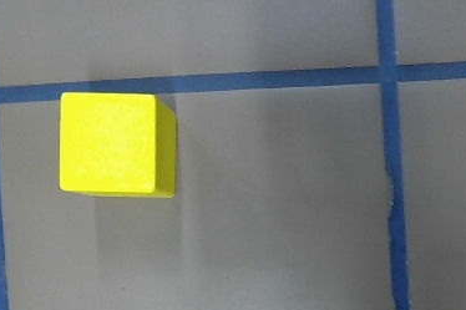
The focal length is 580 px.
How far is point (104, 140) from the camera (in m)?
0.29
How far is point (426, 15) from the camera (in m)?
0.34
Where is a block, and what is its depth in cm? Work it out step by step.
Location: (117, 136)
Edges: (118, 93), (118, 196)
Size in pixels = 196 - 93 = 103 px
Actual size ~ 5.1 cm
Distance = focal length * actual size / size in pixels = 580 * 5.1 / 103 = 28.7 cm
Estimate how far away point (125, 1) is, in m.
0.34
